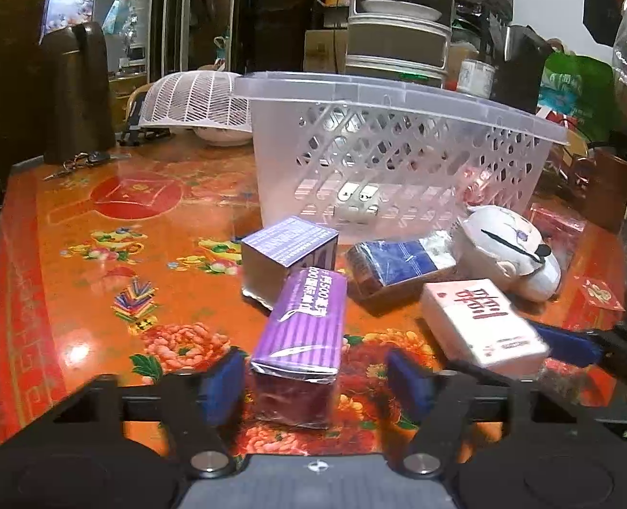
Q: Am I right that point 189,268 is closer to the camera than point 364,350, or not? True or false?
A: false
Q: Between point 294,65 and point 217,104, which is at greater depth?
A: point 294,65
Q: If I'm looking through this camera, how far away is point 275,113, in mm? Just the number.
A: 226
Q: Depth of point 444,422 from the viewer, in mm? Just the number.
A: 72
